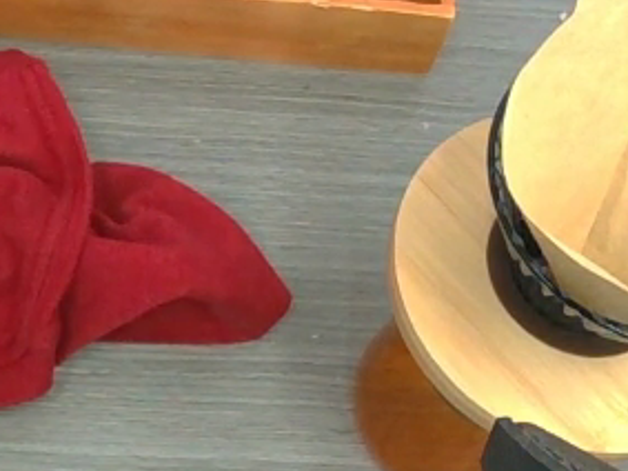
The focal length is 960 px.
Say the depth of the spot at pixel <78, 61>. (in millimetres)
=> 485 millimetres
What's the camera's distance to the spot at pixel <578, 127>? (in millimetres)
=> 276 millimetres
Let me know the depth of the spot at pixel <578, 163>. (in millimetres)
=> 286 millimetres
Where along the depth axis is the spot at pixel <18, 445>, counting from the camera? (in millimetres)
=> 391 millimetres
